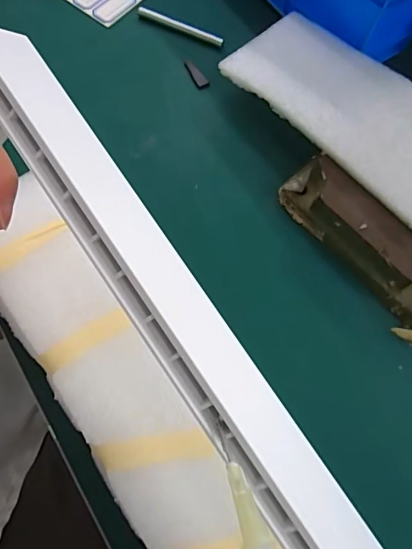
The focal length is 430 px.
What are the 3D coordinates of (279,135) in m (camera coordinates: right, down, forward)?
(0.053, -0.106, 0.313)

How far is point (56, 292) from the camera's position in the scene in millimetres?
237

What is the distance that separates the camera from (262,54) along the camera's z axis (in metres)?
0.30

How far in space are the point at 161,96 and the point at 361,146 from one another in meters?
0.16

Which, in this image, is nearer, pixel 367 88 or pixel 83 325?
pixel 83 325

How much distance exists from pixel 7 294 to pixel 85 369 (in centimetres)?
5.9

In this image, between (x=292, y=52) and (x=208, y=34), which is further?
(x=208, y=34)

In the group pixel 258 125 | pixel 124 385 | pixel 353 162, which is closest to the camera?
pixel 124 385

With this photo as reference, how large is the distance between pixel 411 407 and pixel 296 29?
0.866 feet

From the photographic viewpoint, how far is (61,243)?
244mm

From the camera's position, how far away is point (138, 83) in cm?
33.1

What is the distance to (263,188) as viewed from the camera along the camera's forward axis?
0.30 metres

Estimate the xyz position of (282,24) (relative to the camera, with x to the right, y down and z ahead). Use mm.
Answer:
(57, -191, 308)

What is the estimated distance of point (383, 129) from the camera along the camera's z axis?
0.28 meters

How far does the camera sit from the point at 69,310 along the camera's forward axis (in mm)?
234

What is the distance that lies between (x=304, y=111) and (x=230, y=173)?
6.6 centimetres

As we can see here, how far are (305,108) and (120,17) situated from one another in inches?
7.51

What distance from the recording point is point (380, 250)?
0.27 meters

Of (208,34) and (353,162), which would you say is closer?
(353,162)

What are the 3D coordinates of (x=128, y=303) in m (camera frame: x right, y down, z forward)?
(-0.023, 0.007, 0.124)

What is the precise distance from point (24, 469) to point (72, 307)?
22.5cm

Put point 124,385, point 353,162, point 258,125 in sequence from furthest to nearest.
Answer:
point 258,125
point 353,162
point 124,385

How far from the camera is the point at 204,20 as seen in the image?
34.3 centimetres
